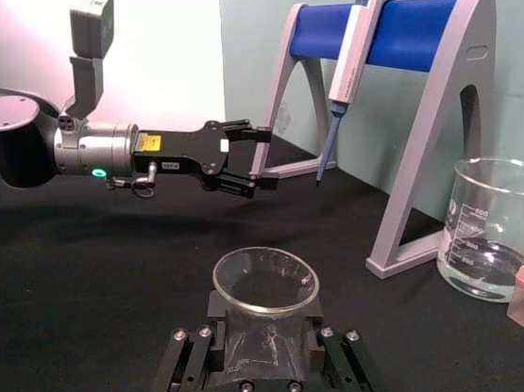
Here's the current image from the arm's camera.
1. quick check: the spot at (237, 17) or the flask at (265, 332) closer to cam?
flask at (265, 332)
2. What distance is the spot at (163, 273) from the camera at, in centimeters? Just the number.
40
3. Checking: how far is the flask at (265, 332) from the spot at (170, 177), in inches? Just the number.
21
